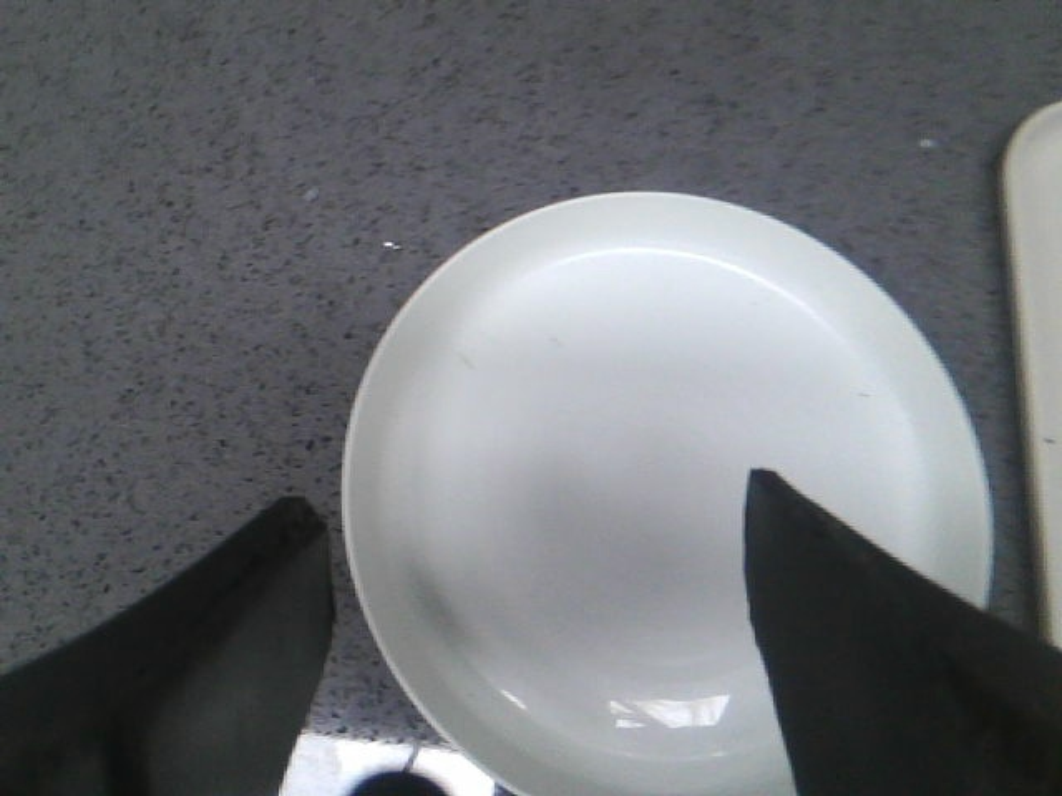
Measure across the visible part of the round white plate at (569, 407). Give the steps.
Real span ≈ 18.1 cm
Edges: (429, 716), (866, 279)
Span in the image = sqrt((866 - 429)^2 + (716 - 279)^2) = 618 px
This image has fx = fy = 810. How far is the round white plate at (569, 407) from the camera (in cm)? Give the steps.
Distance = focal length * real span / span in the image = 810 * 18.1 / 618 = 23.7 cm
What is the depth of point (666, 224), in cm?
26.9
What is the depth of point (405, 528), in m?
0.250
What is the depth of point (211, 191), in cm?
28.9
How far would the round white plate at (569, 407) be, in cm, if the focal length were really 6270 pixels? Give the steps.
Distance = focal length * real span / span in the image = 6270 * 18.1 / 618 = 183.6 cm
